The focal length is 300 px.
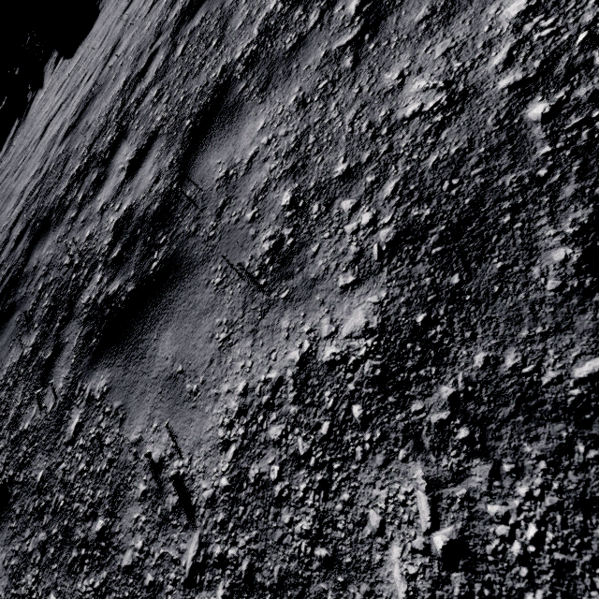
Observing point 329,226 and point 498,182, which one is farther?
point 329,226

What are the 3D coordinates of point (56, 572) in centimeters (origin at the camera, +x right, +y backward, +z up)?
(-157, -193, -176)

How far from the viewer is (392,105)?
1.45 metres

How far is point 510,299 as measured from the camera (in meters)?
0.94

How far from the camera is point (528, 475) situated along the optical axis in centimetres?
80

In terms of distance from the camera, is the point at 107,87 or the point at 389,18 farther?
the point at 107,87

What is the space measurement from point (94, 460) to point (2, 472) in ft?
5.94

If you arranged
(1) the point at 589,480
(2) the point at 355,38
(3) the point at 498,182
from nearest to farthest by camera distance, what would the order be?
1. (1) the point at 589,480
2. (3) the point at 498,182
3. (2) the point at 355,38

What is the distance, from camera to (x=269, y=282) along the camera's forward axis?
62.2 inches

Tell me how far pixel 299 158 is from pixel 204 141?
1221mm

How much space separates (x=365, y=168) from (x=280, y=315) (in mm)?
814

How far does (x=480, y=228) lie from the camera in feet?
3.45

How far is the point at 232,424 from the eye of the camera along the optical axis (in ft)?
4.73

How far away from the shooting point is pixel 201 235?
2.10m

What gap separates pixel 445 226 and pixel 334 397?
30.7 inches

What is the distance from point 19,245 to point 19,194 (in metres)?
3.00

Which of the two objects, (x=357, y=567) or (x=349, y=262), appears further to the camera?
(x=349, y=262)

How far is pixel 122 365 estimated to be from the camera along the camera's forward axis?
2201mm

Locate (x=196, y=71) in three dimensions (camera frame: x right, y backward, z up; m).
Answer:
(-1.07, -3.09, 2.35)

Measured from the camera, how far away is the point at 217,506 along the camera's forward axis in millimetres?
1353

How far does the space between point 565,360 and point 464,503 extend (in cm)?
49

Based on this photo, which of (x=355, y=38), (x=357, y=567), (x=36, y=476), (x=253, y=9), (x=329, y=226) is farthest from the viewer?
(x=253, y=9)

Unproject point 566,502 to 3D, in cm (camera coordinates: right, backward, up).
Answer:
(67, -75, -51)
